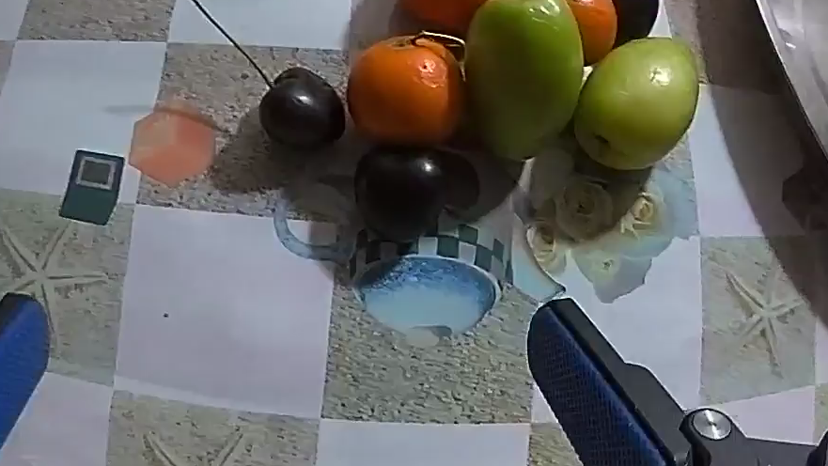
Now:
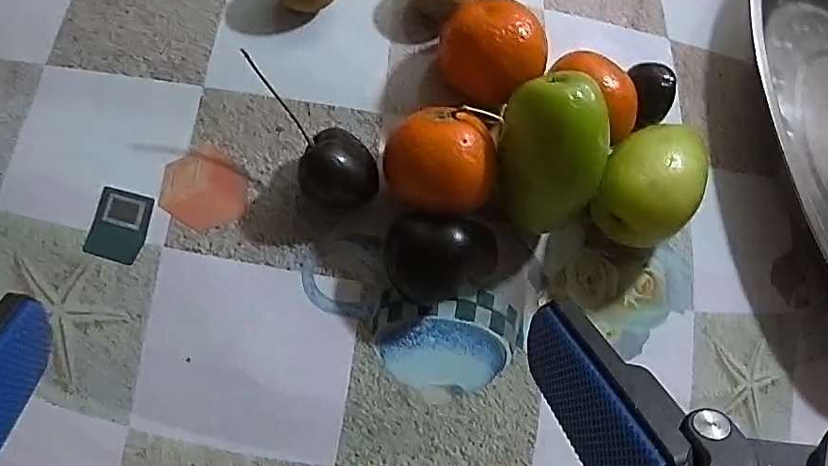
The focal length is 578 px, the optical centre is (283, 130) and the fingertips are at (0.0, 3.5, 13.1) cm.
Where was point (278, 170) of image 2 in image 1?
[245, 117]
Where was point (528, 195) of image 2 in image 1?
[501, 120]
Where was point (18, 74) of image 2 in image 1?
out of view
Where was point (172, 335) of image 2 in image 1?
[149, 292]
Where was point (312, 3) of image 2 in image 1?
out of view
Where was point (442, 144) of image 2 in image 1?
[402, 72]
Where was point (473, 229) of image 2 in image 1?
[446, 160]
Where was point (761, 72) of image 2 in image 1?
out of view
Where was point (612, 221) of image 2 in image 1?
[597, 143]
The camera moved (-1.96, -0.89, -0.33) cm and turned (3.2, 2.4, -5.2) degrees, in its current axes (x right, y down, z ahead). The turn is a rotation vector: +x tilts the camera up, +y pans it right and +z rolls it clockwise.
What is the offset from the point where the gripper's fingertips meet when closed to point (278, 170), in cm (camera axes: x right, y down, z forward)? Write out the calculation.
Same point in image 1: (245, 117)
Lens distortion: small
With the camera's turn undone = (245, 117) rotated by (-3.2, -2.4, 5.2) degrees = (220, 145)
Disparity in x = 220 − 278 = -58 px
Pixels from centre = 220 − 283 = -63 px
Depth = (focal length × move right − pixels from centre × move ahead) ÷ disparity = (578 × (-1.96) − (-63) × (-0.33)) ÷ (-58) = (-1132.88 − 20.79) ÷ (-58) = -1153.67 ÷ (-58) = 19.9 cm
Right of the camera = (x − centre x) × depth ÷ focal length = (278 − 283) × 19.9 ÷ 578 = -0.2 cm
Down from the camera = (y − centre y) × depth ÷ focal length = (170 − 130) × 19.9 ÷ 578 = 1.4 cm
From the fingertips = (right, down, depth) − fingertips = (-0.2, 1.4, 19.9) − (0.0, 3.5, 13.1) = (-0.2, -2.1, 6.8) cm
If I closed now, would that point be between the fingertips? no
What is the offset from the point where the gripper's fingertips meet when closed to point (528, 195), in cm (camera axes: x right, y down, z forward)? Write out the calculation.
Same point in image 1: (501, 120)
Lens distortion: too large to triangulate
Estimated depth ≈ 16.6 cm
Right of the camera ≈ 7.6 cm
Down from the camera ≈ 2.0 cm
From the fingertips = (right, down, depth) − fingertips = (7.6, 2.0, 16.6) − (0.0, 3.5, 13.1) = (7.6, -1.5, 3.5) cm
If I closed now, would that point be between the fingertips? no
